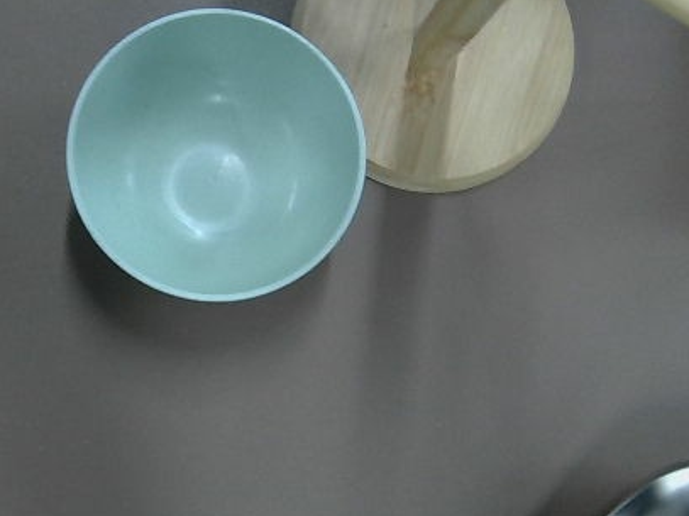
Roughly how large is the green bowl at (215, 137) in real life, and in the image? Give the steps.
Real span ≈ 13.3 cm
Edges: (68, 154), (364, 154)
Span in the image = 364 − 68 = 296 px
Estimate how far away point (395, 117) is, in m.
0.404
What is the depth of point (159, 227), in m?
0.391
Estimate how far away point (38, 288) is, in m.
0.399
